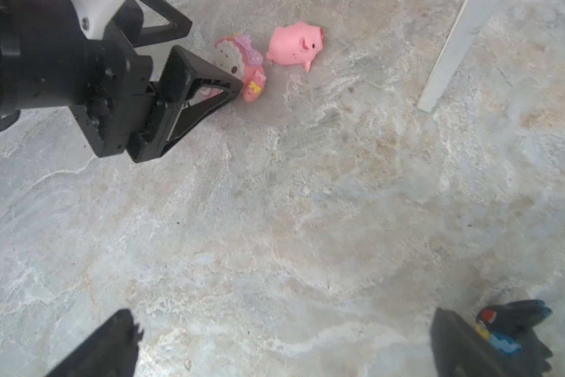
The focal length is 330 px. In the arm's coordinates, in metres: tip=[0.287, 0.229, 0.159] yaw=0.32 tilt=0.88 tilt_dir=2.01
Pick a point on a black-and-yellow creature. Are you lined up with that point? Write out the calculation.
Black-and-yellow creature: pixel (511, 335)
Where the gripper would land, going straight down: (320, 309)
Error right in the picture ≈ 0.105 m
Error up in the picture ≈ -0.008 m
Picture right, in the arm's axes = (cos(yaw), sin(yaw)) = (cos(0.32), sin(0.32)) = (0.949, 0.315)
Picture up, in the arm's axes = (-sin(yaw), cos(yaw)) = (-0.315, 0.949)
Move = error right × picture right + error up × picture up = 0.105 × (0.949, 0.315) + (-0.008) × (-0.315, 0.949) = (0.102, 0.025) m
Goal = tip + move = (0.287, 0.229) + (0.102, 0.025) = (0.389, 0.254) m
Distance to move = √(0.102² + 0.025²) = 0.105 m
Lined up (within 0.02 m)? 0.105 ≥ 0.02, so no
